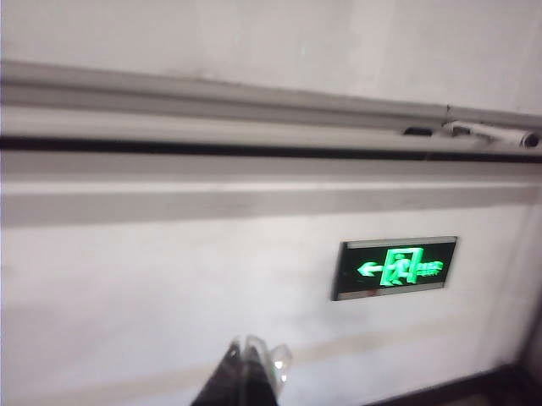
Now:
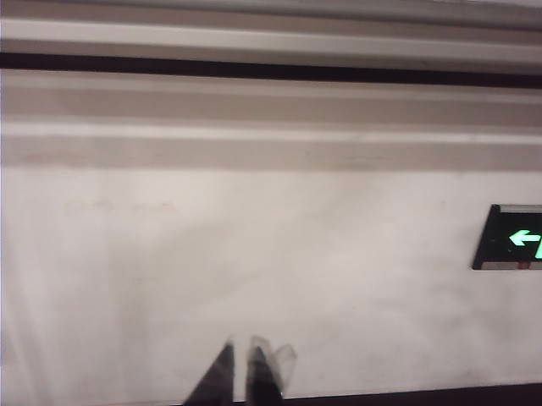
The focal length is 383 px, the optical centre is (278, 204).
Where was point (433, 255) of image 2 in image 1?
[297, 291]
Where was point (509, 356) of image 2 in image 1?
[371, 375]
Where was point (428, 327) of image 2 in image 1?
[300, 360]
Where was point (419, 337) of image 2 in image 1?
[292, 371]
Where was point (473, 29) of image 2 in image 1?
[292, 109]
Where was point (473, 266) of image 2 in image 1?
[333, 298]
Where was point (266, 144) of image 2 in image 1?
[124, 198]
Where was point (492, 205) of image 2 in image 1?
[341, 243]
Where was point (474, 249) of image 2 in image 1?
[332, 283]
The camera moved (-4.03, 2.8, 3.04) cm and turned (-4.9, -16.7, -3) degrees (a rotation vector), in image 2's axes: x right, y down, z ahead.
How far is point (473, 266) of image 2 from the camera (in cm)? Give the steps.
Match in image 1: (333, 298)
Lens distortion: small
With the camera's turn undone = (333, 298) rotated by (4.9, 16.7, 3) degrees = (449, 276)
Shift in x = 449 - 473 = -24 px
Pixels from centre = 449 - 278 = 171 px
Depth = (focal length * move right - pixels from centre * move ahead) / shift = (383 * (-4.03) - 171 * 3.04) / (-24) = (-1543.49 - 519.84) / (-24) = -2063.33 / (-24) = 86.0 cm
